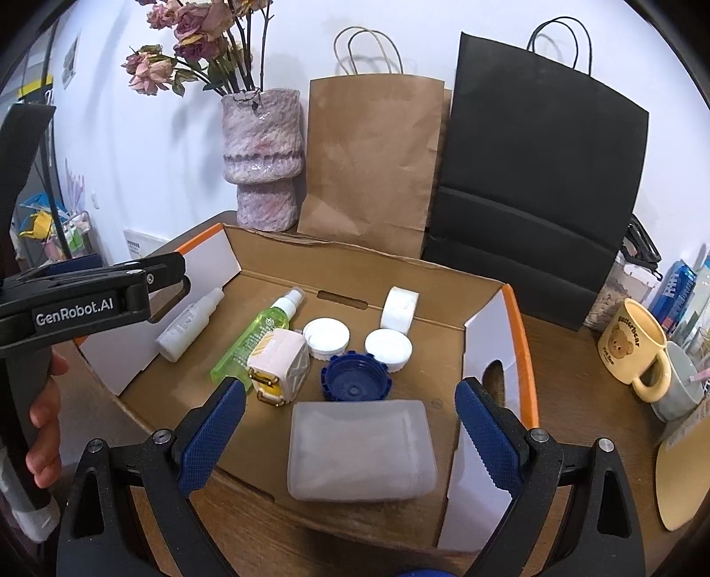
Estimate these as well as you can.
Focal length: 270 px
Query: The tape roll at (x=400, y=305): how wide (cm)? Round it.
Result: Around 3 centimeters
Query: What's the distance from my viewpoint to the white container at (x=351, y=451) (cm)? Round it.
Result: Around 14 centimeters
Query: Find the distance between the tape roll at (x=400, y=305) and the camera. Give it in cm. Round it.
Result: Around 24 centimeters
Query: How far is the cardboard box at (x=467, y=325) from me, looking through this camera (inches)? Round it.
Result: Around 11 inches
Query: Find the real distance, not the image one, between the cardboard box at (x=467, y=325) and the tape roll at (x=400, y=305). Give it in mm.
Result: Around 86 millimeters
